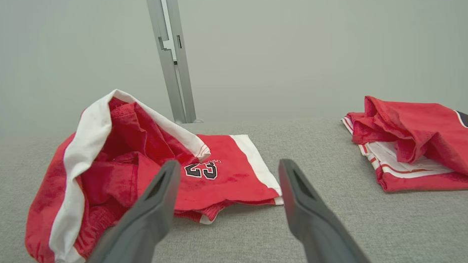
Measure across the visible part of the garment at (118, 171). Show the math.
True size ≈ 24.4 cm
Endpoints: (34, 198), (236, 135)
Size in pixels = √((236 - 34)² + (198 - 135)²) = 212 px
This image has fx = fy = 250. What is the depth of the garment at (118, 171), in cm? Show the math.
Depth = focal length · true size / size in pixels = 250 · 24.4 / 212 = 28.8 cm
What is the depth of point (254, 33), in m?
0.68
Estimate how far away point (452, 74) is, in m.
0.69
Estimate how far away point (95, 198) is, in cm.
24.1
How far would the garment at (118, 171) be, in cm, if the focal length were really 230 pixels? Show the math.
Depth = focal length · true size / size in pixels = 230 · 24.4 / 212 = 26.5 cm
